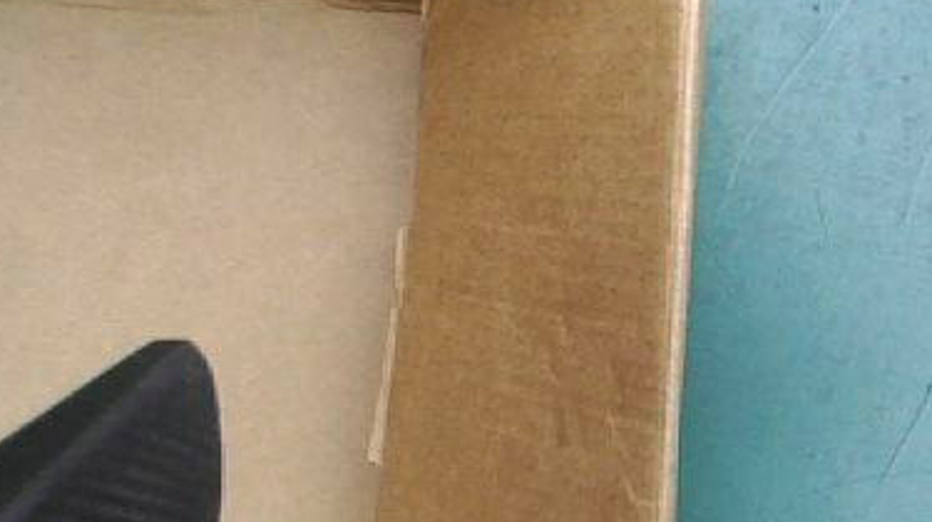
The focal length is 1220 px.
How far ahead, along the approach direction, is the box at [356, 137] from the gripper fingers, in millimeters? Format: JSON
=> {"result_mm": 217}
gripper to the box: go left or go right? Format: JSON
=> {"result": "left"}
